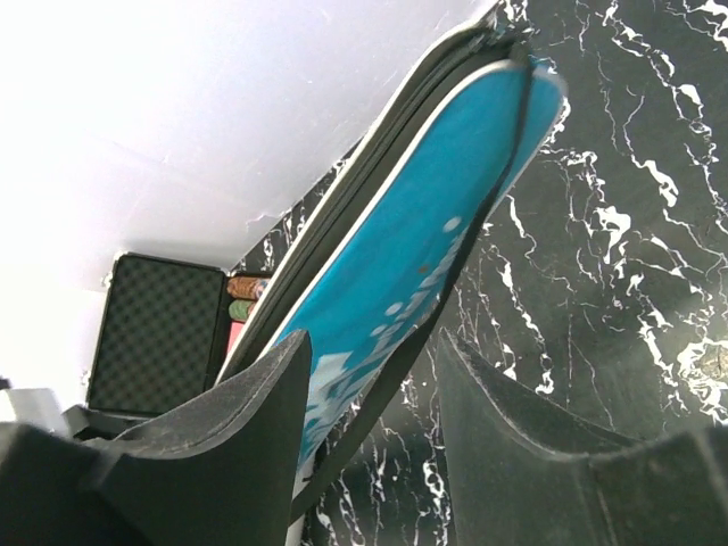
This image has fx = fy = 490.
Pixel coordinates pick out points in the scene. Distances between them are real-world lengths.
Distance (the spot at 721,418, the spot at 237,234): 81.7 cm
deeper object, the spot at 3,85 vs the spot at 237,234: the spot at 237,234
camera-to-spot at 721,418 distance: 37.3 cm
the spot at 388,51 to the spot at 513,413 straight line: 67.8 cm
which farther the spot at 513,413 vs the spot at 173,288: the spot at 173,288
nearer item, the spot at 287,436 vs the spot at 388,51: the spot at 287,436
